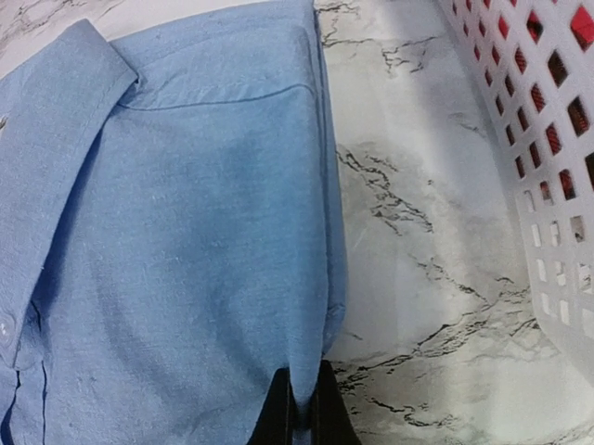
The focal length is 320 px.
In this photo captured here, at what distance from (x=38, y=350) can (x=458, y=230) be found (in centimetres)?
17.9

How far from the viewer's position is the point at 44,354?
0.336 ft

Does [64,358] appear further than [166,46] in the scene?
No

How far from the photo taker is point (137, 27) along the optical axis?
5.22 inches

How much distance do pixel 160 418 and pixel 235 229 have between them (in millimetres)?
74

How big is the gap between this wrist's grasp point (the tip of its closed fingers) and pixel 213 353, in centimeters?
2.7

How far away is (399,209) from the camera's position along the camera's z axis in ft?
0.34

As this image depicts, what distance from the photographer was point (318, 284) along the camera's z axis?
0.295ft

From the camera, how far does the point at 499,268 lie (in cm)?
9.6

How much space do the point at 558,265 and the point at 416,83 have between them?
82 millimetres

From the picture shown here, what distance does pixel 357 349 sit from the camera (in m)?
0.10

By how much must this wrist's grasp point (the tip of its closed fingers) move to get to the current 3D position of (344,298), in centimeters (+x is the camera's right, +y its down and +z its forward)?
(1.7, -2.6, 0.9)

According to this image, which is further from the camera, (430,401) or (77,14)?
(77,14)

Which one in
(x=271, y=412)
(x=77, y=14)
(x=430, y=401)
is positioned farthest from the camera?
(x=77, y=14)

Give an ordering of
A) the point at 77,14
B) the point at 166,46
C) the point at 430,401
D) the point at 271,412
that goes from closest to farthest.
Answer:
1. the point at 271,412
2. the point at 430,401
3. the point at 166,46
4. the point at 77,14

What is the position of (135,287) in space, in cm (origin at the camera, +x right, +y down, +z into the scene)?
(-5.3, 2.4, 10.0)

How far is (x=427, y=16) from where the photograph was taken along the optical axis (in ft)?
0.37

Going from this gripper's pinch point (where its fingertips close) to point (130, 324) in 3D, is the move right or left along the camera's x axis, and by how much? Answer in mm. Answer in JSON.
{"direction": "left", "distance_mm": 57}

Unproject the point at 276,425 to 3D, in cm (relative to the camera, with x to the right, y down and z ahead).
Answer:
(-0.3, 4.8, 6.4)

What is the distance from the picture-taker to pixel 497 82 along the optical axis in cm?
7.6

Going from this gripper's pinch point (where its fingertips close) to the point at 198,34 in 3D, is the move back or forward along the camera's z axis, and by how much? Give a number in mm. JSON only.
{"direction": "forward", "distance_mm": 29}

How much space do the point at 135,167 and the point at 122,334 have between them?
6.0 centimetres

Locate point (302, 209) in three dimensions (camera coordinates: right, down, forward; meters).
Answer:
(0.004, -0.003, 0.093)

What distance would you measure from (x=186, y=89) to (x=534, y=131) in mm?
115

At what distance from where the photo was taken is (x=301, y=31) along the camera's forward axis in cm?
11.5

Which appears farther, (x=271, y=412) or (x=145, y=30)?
(x=145, y=30)

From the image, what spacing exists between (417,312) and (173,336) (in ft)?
0.27
